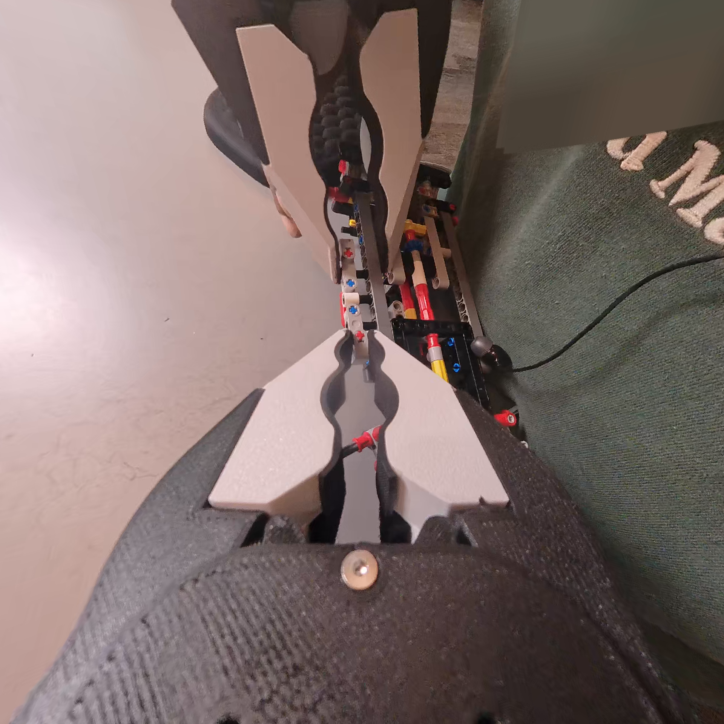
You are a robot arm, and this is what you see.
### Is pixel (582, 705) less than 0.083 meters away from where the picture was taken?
yes

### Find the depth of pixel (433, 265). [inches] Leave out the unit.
7.7

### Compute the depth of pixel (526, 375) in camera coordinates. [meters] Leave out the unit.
0.162

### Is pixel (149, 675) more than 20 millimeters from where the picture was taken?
yes

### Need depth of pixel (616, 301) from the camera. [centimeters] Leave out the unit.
11.8

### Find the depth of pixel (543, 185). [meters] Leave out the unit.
0.141

